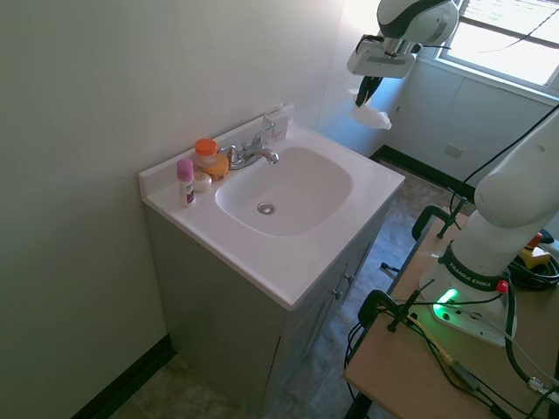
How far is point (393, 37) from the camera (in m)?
0.753
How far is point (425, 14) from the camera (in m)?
0.718
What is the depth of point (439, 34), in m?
0.757
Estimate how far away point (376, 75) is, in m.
0.939
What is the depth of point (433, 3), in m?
0.653
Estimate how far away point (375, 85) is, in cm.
97.3
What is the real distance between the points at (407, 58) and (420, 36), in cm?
17.7
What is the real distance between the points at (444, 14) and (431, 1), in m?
0.109
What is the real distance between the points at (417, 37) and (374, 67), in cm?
16.2
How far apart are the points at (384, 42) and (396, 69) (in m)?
0.106
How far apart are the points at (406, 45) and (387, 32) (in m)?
0.149
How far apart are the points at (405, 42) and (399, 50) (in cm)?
2.2
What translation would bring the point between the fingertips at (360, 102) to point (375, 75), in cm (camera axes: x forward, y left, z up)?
-7.3, -2.3, 5.1
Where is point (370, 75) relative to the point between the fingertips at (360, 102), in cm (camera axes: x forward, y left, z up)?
-8.1, -1.0, 4.9
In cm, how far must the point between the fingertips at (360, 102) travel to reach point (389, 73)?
11.0
